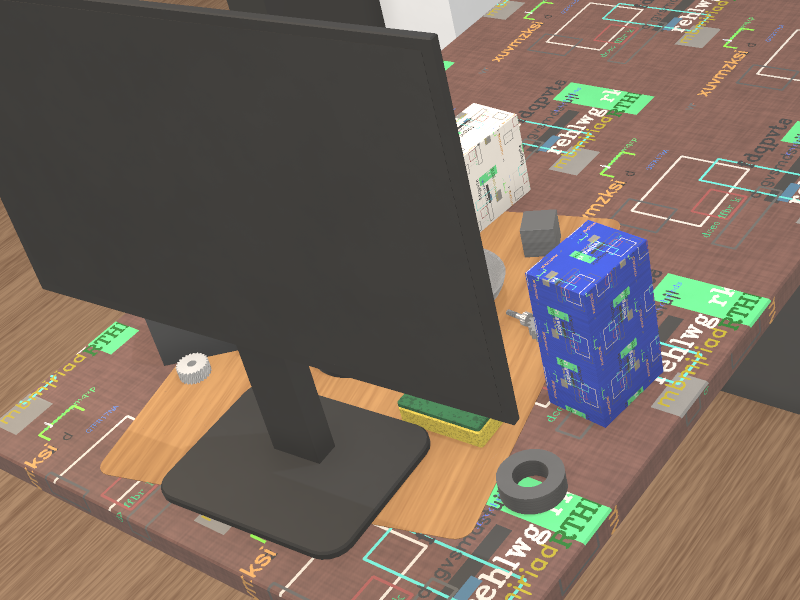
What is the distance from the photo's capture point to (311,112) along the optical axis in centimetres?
94.6

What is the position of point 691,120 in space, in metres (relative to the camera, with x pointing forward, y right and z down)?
(1.605, 0.343, -0.211)

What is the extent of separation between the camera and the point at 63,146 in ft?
3.77

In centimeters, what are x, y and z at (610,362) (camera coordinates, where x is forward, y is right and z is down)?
(120.2, 18.5, 5.5)

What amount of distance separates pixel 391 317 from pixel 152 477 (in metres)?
0.39

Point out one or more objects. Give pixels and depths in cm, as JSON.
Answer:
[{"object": "block", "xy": [539, 232], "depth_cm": 143.5}]

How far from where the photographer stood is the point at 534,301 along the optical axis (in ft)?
3.92

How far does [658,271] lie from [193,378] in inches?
19.23

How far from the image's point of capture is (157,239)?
1157mm

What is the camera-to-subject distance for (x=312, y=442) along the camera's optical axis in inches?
48.87

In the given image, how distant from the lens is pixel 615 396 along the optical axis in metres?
1.23

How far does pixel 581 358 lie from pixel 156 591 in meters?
1.38

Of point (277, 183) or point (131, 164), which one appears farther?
point (131, 164)

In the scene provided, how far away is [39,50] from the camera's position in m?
1.08

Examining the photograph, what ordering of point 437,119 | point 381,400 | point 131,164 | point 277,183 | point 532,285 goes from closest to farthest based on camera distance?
1. point 437,119
2. point 277,183
3. point 131,164
4. point 532,285
5. point 381,400

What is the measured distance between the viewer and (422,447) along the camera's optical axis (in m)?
1.25

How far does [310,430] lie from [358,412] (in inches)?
3.16

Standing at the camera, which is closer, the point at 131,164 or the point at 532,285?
the point at 131,164
